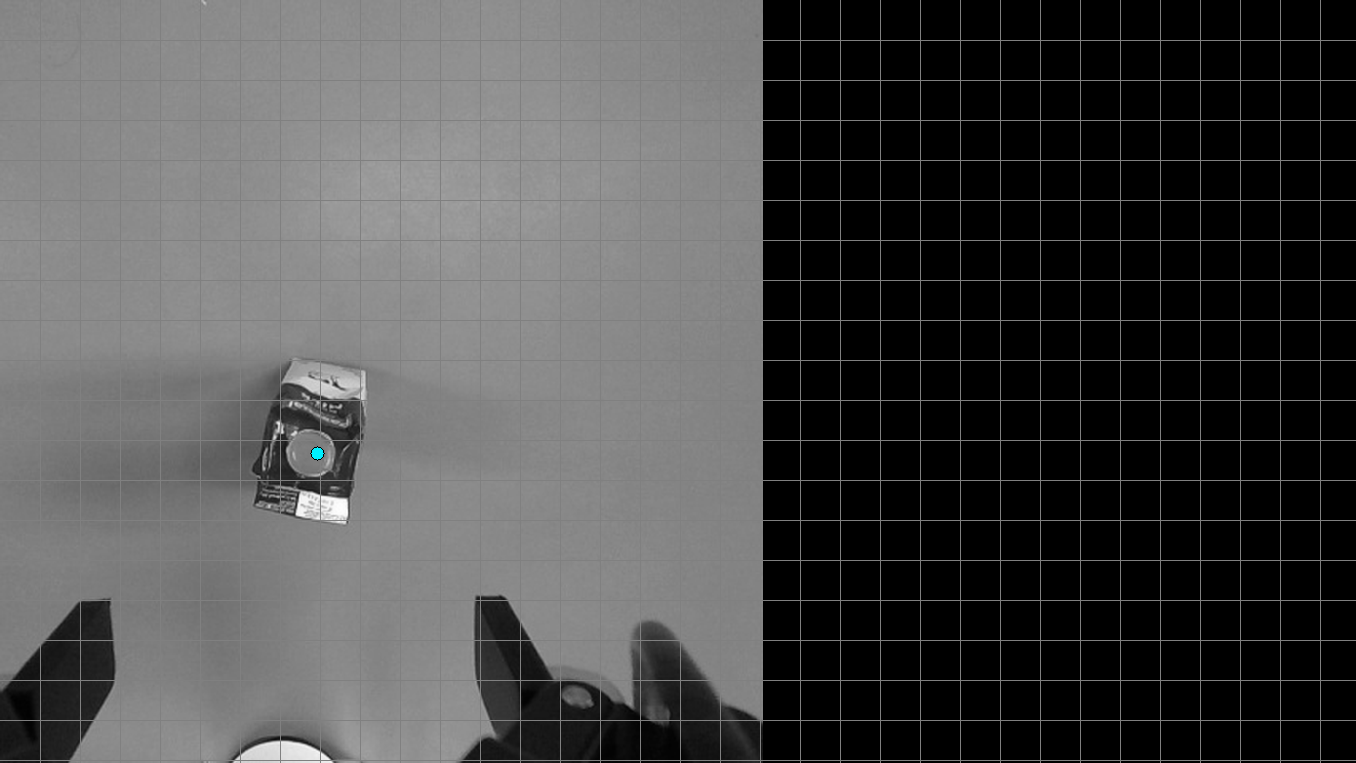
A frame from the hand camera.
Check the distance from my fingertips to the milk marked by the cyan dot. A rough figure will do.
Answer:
About 27cm
